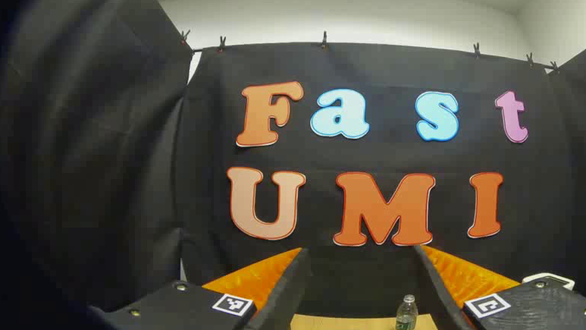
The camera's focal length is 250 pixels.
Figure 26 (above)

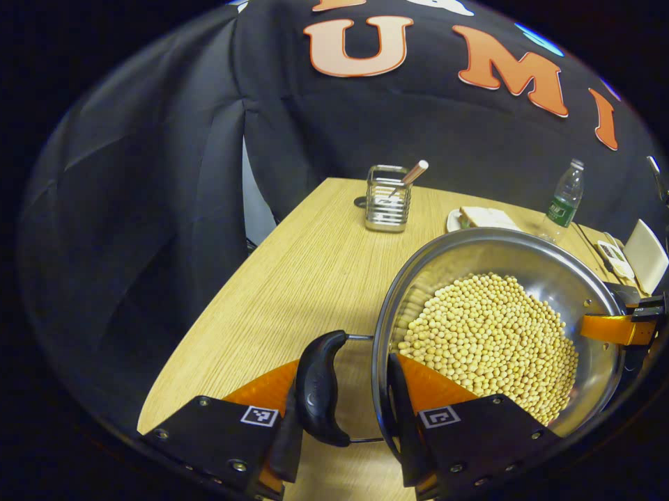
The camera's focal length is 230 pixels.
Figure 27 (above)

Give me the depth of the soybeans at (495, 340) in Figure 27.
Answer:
15.5 cm
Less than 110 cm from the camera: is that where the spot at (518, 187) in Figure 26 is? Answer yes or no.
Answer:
yes
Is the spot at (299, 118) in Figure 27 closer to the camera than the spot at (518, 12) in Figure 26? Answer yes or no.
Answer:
yes
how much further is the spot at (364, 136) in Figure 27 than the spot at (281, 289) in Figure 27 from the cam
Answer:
30.4 cm
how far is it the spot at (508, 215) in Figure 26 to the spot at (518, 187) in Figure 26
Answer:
11.3 cm
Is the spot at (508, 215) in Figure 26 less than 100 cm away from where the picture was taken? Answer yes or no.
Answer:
yes
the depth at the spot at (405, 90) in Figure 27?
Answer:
44.5 cm
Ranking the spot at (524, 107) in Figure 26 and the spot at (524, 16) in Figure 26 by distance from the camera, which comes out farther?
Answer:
the spot at (524, 16) in Figure 26
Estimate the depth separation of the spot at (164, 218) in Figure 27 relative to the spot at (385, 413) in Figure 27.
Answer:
43.1 cm
